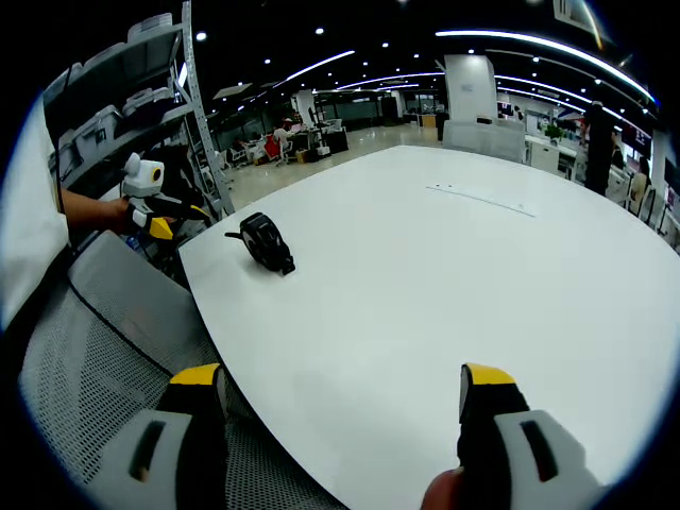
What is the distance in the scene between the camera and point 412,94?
183.97 inches

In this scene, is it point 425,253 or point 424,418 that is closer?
point 424,418

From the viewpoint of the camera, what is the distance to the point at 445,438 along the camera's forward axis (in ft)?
0.428

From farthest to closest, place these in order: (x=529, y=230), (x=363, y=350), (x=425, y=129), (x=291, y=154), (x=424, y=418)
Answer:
(x=425, y=129)
(x=291, y=154)
(x=529, y=230)
(x=363, y=350)
(x=424, y=418)

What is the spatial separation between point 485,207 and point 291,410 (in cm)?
50.5

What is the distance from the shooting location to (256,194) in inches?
122.89

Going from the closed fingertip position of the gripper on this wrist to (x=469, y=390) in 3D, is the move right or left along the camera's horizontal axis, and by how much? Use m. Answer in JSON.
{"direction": "right", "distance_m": 0.052}

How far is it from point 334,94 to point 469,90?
11.344 feet

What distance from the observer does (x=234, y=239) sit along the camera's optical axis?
0.482m

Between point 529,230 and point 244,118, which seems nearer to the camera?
point 529,230

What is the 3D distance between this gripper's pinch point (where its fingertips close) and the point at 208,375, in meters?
0.081

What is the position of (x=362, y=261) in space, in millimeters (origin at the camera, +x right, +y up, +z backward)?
(28, 1, -334)

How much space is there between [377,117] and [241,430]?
22.167 ft

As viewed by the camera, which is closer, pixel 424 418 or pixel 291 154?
pixel 424 418

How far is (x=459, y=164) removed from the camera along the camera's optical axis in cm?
69.8

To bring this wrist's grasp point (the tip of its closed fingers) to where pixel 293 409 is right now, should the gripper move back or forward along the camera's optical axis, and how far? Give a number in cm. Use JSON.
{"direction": "forward", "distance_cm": 5.0}

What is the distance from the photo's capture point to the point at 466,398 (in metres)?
0.075

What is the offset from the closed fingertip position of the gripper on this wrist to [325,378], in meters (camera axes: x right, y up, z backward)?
(-0.022, -0.052, -0.074)

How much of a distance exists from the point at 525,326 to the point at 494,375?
0.586 ft

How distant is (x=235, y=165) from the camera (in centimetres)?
514.9

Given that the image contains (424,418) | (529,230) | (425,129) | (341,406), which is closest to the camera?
(424,418)

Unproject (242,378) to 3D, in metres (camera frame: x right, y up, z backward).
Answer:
(-0.112, -0.128, -0.206)

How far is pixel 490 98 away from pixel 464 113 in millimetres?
809

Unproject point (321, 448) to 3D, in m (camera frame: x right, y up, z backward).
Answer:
(-0.019, -0.158, -0.142)

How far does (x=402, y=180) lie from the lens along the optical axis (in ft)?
1.986

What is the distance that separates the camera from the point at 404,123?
5.390 metres

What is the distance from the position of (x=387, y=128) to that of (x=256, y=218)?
6326 mm
